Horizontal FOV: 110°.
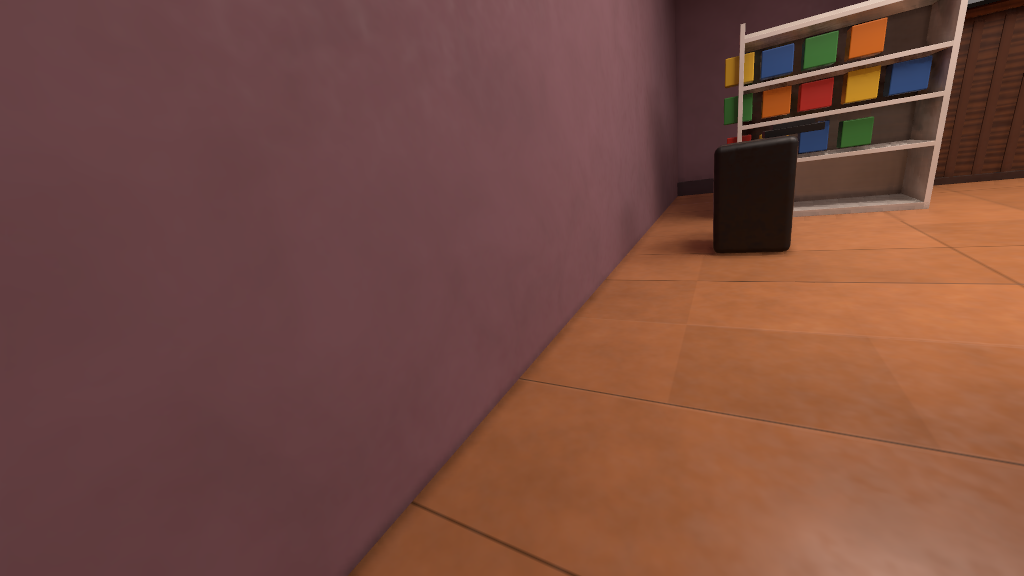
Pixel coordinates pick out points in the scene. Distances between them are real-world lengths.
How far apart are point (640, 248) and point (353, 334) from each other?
2.437 metres

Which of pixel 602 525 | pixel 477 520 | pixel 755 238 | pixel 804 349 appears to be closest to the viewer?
pixel 602 525

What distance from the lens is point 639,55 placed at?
9.406ft

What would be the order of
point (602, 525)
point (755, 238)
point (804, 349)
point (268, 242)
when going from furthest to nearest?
point (755, 238), point (804, 349), point (602, 525), point (268, 242)

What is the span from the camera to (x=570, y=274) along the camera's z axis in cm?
172.7

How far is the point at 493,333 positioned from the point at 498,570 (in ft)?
2.026

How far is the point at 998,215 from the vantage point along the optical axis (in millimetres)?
2170

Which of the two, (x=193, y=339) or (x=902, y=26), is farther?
(x=902, y=26)

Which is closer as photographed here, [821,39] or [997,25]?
[821,39]

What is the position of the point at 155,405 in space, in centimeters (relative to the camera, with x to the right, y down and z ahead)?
(-47.2, 15.6, 48.2)

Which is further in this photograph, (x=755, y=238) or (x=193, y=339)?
(x=755, y=238)

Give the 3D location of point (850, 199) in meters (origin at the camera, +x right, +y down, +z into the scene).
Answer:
(2.753, -0.720, 2.965)

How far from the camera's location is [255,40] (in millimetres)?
574

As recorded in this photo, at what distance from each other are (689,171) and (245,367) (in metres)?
5.505

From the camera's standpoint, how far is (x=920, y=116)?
8.567ft

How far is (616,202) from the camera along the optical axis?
7.835ft

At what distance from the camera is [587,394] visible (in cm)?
117.2

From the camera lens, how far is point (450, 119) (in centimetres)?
97.2

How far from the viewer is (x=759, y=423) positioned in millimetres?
942

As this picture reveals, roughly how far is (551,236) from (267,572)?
50.83 inches

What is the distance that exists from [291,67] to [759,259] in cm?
235.3

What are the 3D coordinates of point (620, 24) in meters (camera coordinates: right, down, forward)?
(0.708, -1.719, 2.378)

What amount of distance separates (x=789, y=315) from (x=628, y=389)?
80.9 cm
